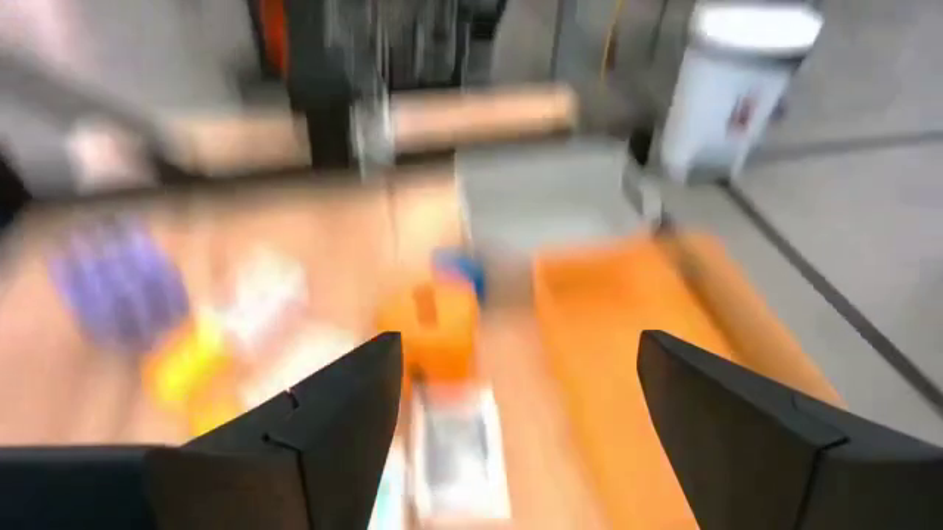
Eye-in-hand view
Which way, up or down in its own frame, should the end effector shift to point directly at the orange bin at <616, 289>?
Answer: Down.
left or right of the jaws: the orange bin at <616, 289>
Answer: Right.
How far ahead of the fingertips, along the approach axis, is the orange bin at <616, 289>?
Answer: Approx. 372mm.
